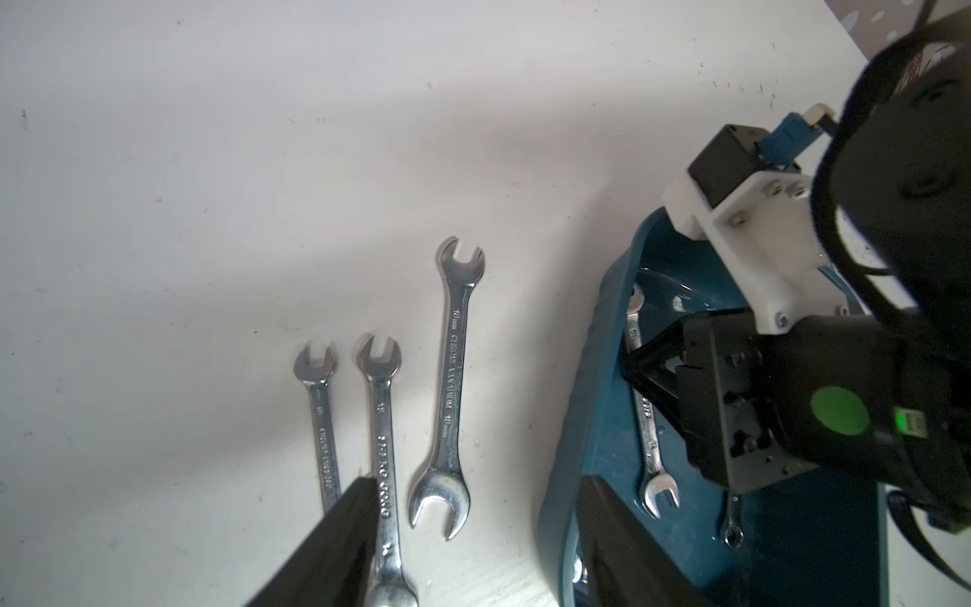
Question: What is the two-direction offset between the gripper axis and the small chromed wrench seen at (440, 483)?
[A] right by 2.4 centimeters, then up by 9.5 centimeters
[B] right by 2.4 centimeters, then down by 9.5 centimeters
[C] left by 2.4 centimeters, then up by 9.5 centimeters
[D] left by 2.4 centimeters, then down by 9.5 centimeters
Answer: [D] left by 2.4 centimeters, then down by 9.5 centimeters

